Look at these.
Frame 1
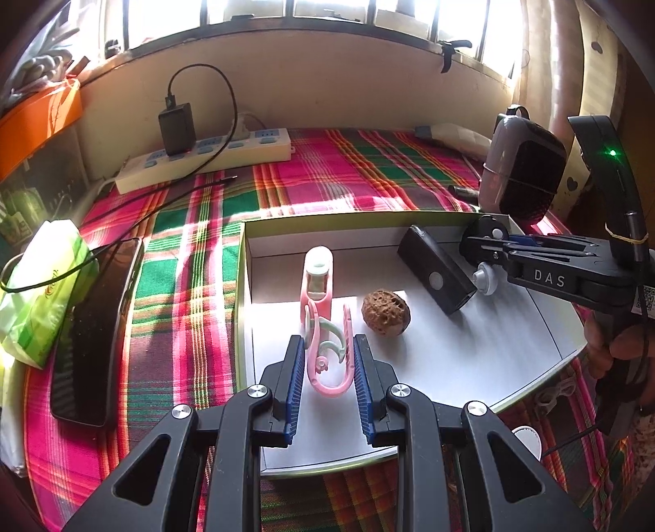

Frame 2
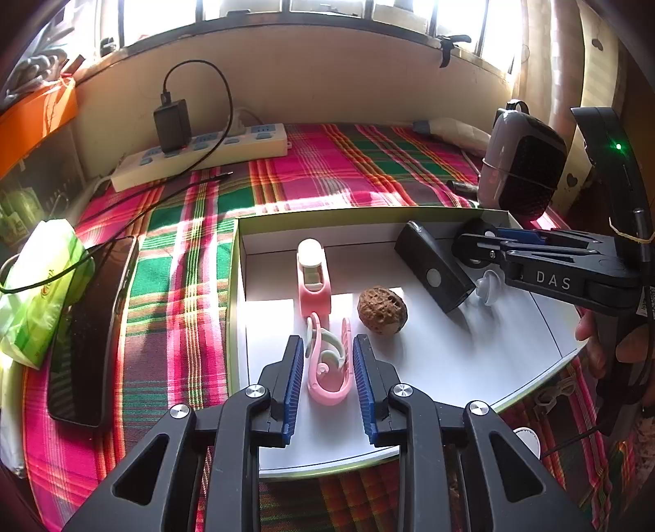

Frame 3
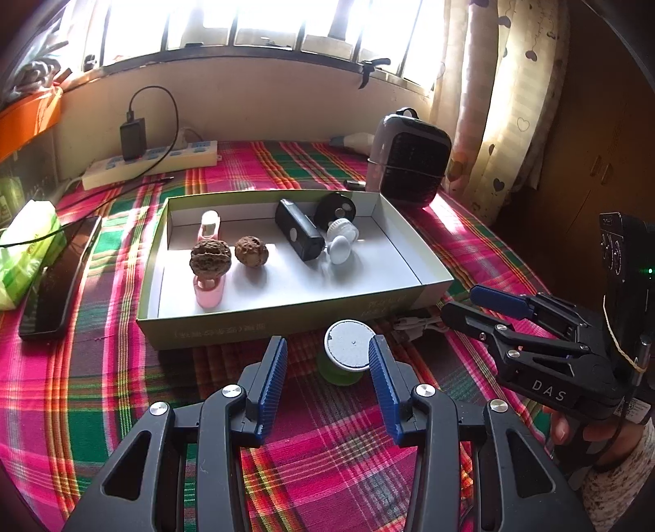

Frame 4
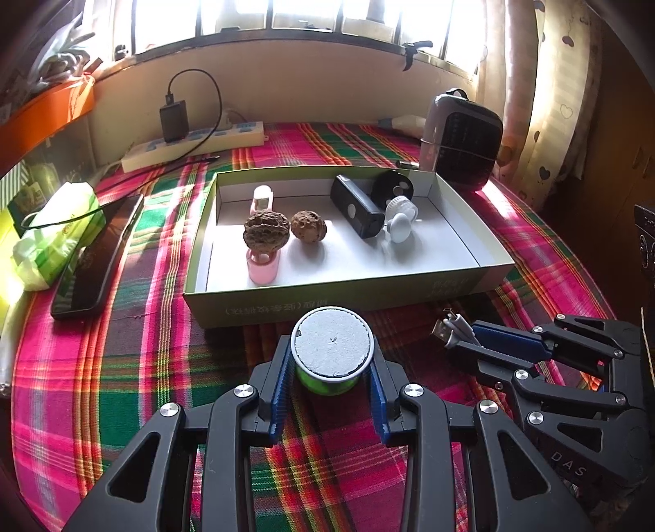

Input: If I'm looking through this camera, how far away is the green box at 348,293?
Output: 14.4 cm
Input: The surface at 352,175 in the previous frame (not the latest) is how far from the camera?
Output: 41.8 cm
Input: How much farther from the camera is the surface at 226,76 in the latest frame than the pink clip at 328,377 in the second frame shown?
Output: 22.1 cm
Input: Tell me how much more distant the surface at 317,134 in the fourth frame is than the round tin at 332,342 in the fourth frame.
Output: 31.5 cm
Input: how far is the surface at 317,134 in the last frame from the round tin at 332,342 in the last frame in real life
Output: 43.0 cm
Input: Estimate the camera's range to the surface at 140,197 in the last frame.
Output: 21.9 cm
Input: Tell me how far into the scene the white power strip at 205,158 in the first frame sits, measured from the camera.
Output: 26.5 cm
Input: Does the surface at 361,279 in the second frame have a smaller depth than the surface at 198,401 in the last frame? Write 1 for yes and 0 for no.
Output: 0
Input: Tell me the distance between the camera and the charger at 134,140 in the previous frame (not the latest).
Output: 26.9 cm
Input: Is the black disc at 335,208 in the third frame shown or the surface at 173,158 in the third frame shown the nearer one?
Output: The black disc at 335,208 in the third frame shown
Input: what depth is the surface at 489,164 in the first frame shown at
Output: 21.8 cm
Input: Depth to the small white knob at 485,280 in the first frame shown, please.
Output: 16.3 cm
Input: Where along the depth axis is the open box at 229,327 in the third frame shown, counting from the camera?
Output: 14.3 cm
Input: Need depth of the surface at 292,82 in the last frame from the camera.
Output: 39.1 cm
